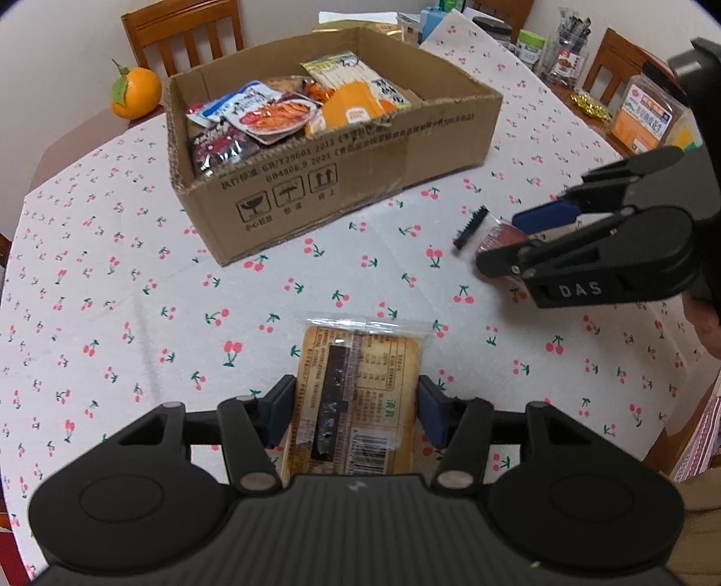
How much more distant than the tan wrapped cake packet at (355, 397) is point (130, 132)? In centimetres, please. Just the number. 19.8
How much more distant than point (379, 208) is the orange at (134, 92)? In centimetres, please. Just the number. 5.9
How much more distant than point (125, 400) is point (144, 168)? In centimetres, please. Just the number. 11.2
